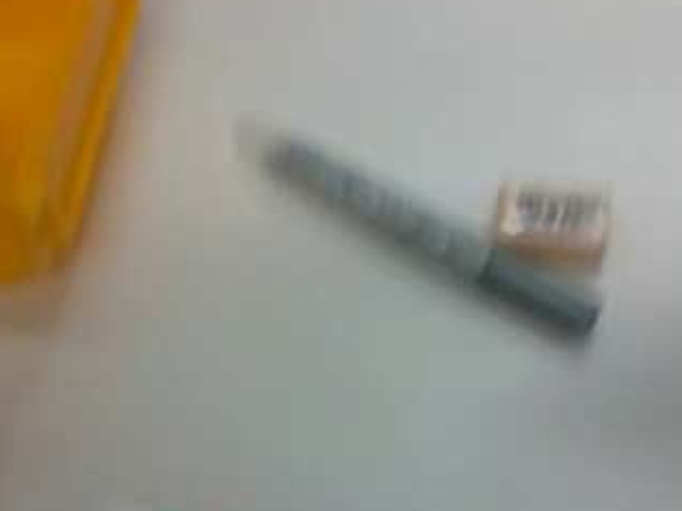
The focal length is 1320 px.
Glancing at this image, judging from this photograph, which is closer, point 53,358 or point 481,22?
point 53,358

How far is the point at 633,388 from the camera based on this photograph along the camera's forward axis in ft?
1.230

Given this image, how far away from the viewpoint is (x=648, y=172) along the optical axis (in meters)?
0.424

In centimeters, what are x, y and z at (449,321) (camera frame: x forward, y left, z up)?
(39.0, -3.2, -1.9)

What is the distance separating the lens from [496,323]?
389 millimetres

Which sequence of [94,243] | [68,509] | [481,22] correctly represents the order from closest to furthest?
[68,509]
[94,243]
[481,22]

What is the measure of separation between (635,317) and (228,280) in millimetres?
119

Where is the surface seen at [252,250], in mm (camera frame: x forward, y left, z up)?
(409, 27, 2)

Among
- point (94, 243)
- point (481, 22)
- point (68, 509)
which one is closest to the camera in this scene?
point (68, 509)

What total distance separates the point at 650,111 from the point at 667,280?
6.8cm

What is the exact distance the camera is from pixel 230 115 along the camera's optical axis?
1.460 ft

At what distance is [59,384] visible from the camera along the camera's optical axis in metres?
0.380

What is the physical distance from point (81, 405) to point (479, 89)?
17.1cm

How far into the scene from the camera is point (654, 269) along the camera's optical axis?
15.78 inches

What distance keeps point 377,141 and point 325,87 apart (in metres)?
0.031

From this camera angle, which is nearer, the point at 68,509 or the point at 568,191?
the point at 68,509

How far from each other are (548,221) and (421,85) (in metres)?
0.079

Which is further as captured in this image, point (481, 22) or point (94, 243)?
point (481, 22)

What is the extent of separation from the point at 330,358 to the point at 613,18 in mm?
167

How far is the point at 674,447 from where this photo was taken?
0.363 meters

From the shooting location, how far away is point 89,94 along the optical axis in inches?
15.86

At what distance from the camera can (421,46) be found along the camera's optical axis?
0.462 meters

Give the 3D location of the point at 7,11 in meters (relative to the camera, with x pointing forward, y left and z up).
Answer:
(0.447, 0.113, 0.083)
